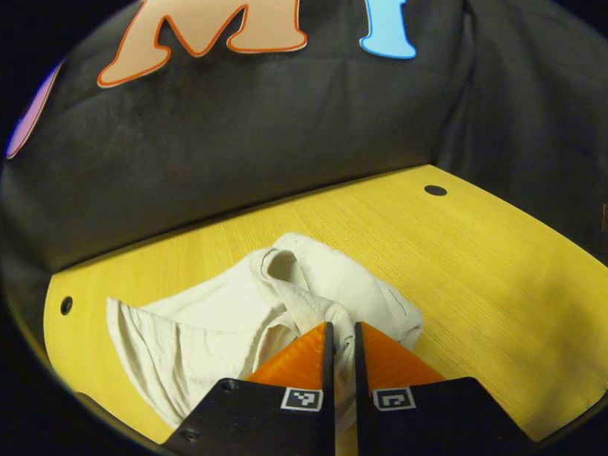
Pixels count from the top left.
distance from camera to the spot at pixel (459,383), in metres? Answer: The spot at pixel (459,383) sits about 0.054 metres away.
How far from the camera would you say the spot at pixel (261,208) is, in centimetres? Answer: 39.7 centimetres.
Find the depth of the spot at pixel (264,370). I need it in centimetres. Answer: Looks like 9.1 centimetres.
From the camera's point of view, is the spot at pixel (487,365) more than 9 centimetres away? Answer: yes
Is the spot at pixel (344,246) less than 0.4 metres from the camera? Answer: yes
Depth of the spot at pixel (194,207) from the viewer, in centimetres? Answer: It's about 34.4 centimetres away.
